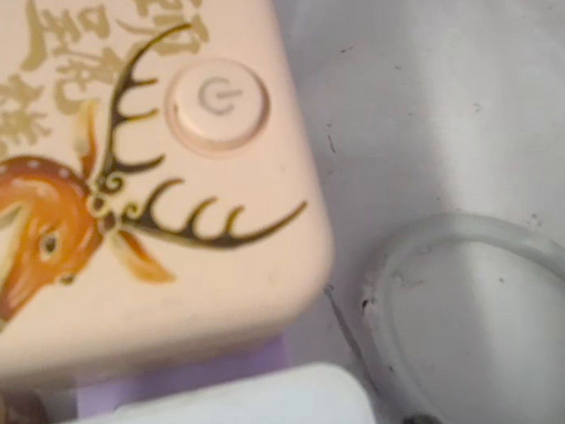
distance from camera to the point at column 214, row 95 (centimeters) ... 8.0
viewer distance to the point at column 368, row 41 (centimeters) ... 18.8
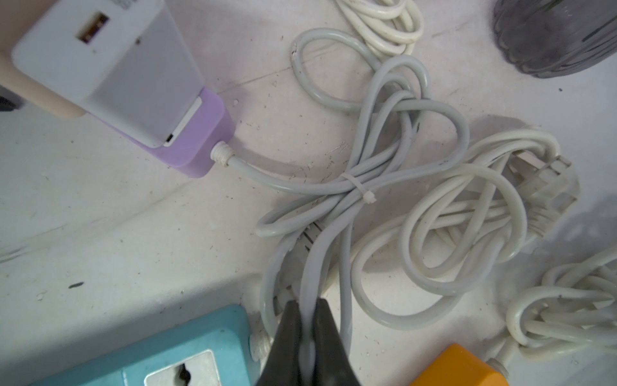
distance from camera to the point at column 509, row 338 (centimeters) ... 16.3
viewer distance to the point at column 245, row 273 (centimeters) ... 14.5
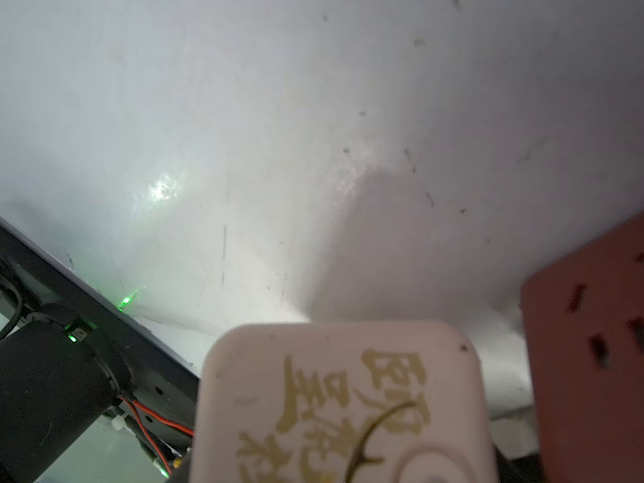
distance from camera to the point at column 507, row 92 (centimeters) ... 7.1
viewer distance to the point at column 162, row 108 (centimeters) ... 11.0
